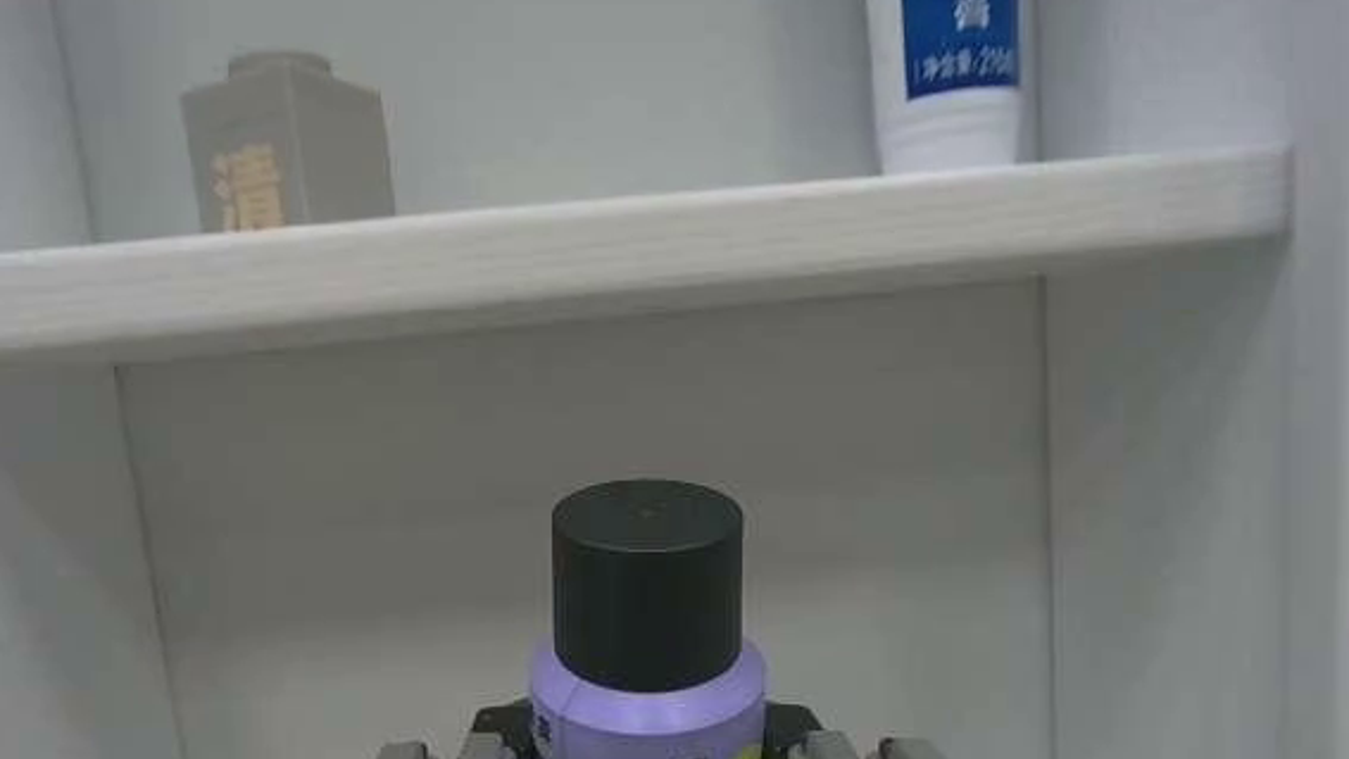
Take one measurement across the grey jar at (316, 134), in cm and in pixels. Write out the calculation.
Physical span ≈ 4.5 cm
Edges: (188, 149), (387, 127)
Span in the image = √((387 - 188)² + (149 - 127)²) = 200 px
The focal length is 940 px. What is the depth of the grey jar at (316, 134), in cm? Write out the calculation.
Depth = focal length × physical span / span in the image = 940 × 4.5 / 200 = 21.1 cm
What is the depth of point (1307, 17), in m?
0.171
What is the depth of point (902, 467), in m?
0.281
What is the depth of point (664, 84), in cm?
25.9
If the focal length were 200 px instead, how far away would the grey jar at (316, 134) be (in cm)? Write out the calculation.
Depth = focal length × physical span / span in the image = 200 × 4.5 / 200 = 4.5 cm
